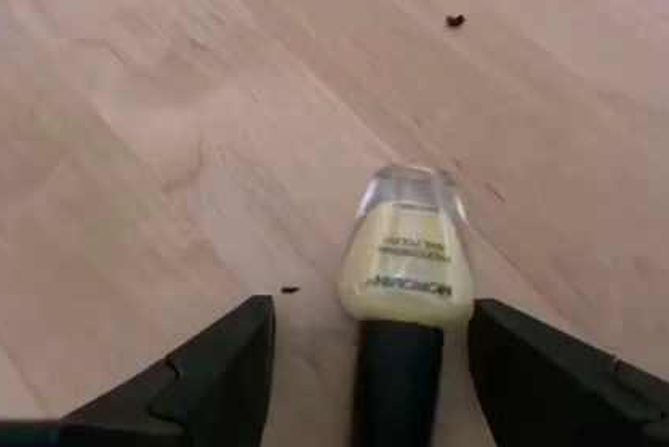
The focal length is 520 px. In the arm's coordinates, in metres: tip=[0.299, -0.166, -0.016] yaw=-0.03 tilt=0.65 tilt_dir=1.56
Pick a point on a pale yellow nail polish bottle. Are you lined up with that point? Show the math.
Pale yellow nail polish bottle: pixel (404, 265)
Spot straight below the gripper: (368, 315)
Offset right in the image ≈ 0.005 m
Offset up in the image ≈ 0.007 m
Image right, in the arm's axes = (cos(yaw), sin(yaw)) = (cos(-0.03), sin(-0.03)) = (1.000, -0.030)
Image up, in the arm's axes = (-sin(yaw), cos(yaw)) = (0.030, 1.000)
Move = offset right · image right + offset up · image up = 0.005 · (1.000, -0.030) + 0.007 · (0.030, 1.000) = (0.005, 0.007) m
New position = tip + move = (0.299, -0.166) + (0.005, 0.007) = (0.304, -0.159) m
Distance to move = √(0.005² + 0.007²) = 0.009 m
Lined up (within 0.02 m)? 0.009 < 0.02, so yes
